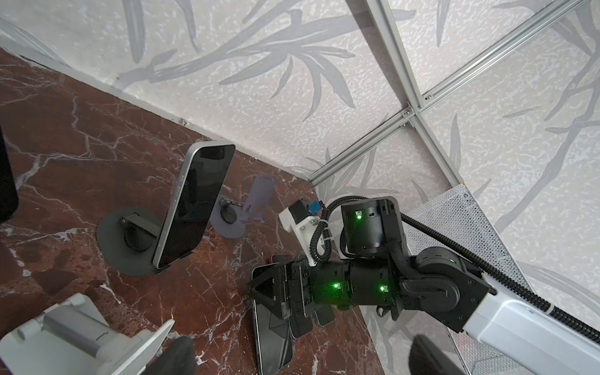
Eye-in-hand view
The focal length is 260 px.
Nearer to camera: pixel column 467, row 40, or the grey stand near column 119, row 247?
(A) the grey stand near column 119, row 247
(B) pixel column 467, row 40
A
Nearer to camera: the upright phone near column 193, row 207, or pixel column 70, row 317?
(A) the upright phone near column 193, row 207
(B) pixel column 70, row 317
B
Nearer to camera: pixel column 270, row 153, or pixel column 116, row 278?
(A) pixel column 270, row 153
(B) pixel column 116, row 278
B
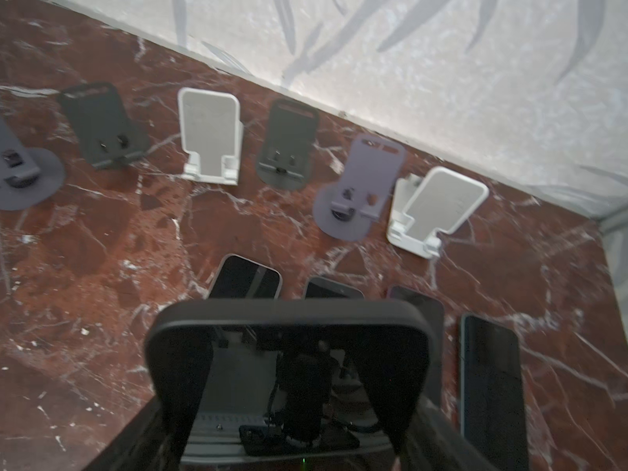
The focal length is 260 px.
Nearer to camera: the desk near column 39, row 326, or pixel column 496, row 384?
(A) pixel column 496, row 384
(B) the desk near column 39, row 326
B
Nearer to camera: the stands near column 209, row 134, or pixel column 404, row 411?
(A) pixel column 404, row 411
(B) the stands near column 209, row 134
A
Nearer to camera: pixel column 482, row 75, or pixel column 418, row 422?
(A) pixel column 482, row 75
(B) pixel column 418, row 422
B
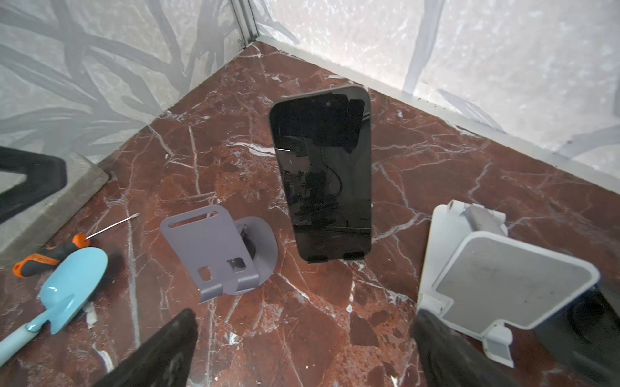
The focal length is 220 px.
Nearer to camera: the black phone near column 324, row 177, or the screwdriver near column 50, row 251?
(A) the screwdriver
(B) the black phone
B
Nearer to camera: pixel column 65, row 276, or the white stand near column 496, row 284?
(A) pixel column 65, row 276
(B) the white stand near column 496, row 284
B
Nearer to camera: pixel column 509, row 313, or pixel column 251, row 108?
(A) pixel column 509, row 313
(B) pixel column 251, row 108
A
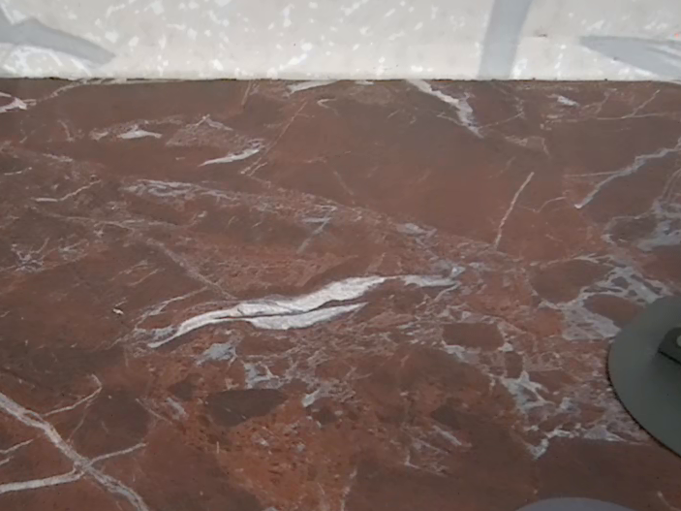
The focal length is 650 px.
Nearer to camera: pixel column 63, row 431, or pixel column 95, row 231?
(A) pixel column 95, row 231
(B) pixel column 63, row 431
B
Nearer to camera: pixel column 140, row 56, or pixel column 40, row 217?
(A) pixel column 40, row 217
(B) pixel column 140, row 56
A
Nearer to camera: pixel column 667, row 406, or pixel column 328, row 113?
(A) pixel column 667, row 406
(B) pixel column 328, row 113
A
